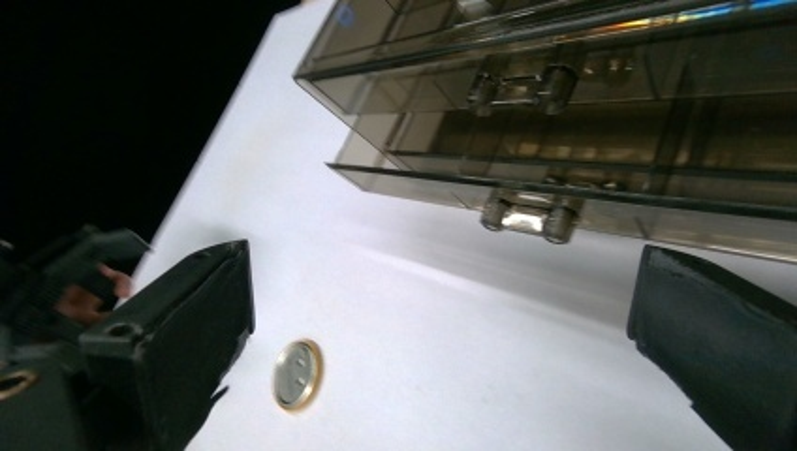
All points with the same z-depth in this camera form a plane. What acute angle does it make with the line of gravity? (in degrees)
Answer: 42
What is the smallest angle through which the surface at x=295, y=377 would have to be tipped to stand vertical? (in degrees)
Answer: 88
